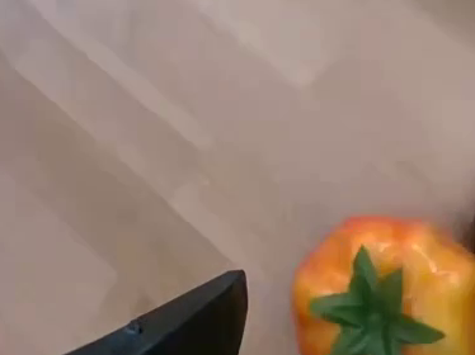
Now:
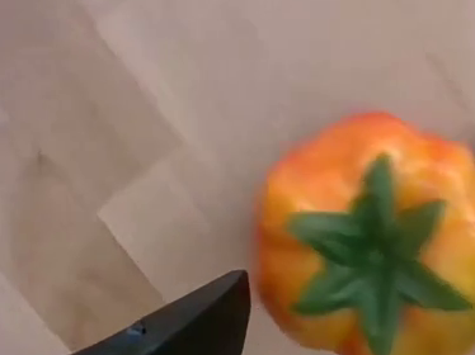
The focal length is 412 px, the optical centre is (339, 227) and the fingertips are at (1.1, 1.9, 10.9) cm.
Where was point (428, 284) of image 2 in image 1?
[413, 328]
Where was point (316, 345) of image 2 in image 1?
out of view
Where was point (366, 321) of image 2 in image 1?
out of view
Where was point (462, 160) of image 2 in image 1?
[421, 233]
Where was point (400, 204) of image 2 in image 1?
[379, 277]
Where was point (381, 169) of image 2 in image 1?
[362, 256]
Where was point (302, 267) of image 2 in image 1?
[327, 336]
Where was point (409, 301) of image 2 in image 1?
[404, 342]
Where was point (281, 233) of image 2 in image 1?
[309, 314]
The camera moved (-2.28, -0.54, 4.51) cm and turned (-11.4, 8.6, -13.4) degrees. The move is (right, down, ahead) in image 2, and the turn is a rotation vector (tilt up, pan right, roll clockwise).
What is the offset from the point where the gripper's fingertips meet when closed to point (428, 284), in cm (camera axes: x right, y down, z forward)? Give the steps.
Match in image 1: (413, 328)
Lens distortion: small
With the camera's turn undone = (413, 328) rotated by (11.4, -8.6, 13.4) degrees = (335, 251)
Shift in x = 335 - 428 = -93 px
Pixels from centre = 335 - 339 = -4 px
Depth = (focal length × move right - pixels from centre × move ahead) / shift = (412 × (-2.28) - (-4) × 4.51) / (-93) = (-939.36 - (-18.04)) / (-93) = -921.32 / (-93) = 9.9 cm
Right of the camera = (x - centre x) × depth / focal length = (428 - 339) × 9.9 / 412 = 2.1 cm
Down from the camera = (y - centre y) × depth / focal length = (284 - 227) × 9.9 / 412 = 1.4 cm
Offset = (right, down, depth) - fingertips = (2.1, 1.4, 9.9) - (1.1, 1.9, 10.9) = (1.0, -0.5, -1.0) cm
Would closing now pinch that exact spot? yes
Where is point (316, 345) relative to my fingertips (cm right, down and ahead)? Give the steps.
Match in image 1: out of view, so can't triangulate
Depth by eye ≈ 11.4 cm
Right of the camera = (x - centre x) × depth / focal length = (316 - 339) × 11.4 / 412 = -0.6 cm
Down from the camera = (y - centre y) × depth / focal length = (345 - 227) × 11.4 / 412 = 3.3 cm
Offset = (right, down, depth) - fingertips = (-0.6, 3.3, 11.4) - (1.1, 1.9, 10.9) = (-1.7, 1.4, 0.5) cm
Would closing now pinch that exact spot? maybe
